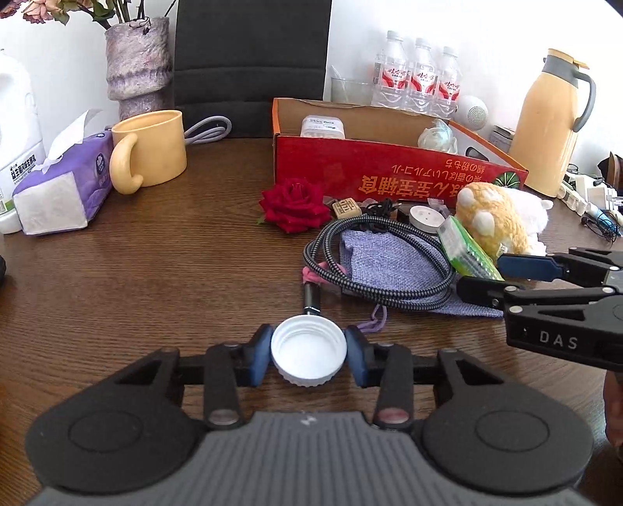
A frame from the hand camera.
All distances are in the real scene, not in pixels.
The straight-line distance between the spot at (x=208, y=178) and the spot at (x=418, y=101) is 43.6 cm.
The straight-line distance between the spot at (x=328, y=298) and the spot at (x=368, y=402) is 8.0 cm.
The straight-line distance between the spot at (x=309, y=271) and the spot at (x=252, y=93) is 37.1 cm.
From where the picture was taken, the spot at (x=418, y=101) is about 49.1 cm away.
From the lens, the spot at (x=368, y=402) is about 14.5 cm away.
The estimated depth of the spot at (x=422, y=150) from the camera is 26.7 cm.
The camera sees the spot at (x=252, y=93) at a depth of 42.1 cm.
